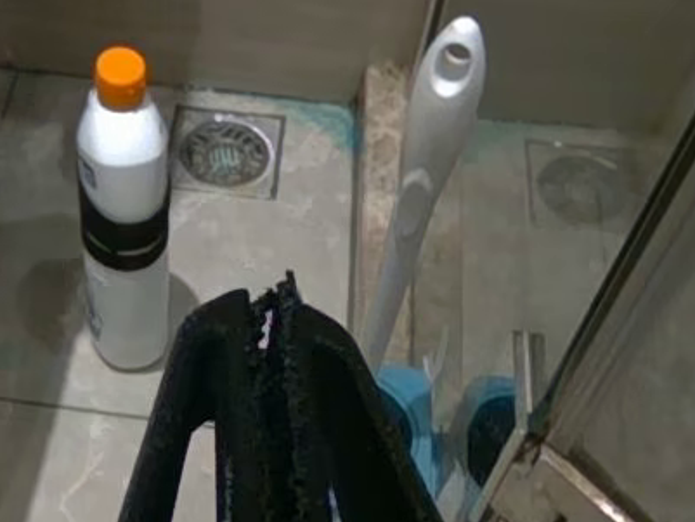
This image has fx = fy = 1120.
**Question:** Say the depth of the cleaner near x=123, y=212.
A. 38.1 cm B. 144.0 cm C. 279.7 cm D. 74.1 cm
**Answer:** D

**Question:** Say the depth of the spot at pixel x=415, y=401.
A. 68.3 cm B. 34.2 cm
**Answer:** A

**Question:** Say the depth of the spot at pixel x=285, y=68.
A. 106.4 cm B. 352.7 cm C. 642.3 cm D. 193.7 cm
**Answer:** A

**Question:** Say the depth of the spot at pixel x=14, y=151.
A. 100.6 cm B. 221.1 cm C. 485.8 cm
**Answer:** A

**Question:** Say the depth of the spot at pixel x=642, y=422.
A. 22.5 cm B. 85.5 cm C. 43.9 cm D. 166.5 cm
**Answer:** C

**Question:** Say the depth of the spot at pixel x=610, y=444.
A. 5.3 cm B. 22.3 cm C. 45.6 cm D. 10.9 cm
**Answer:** C

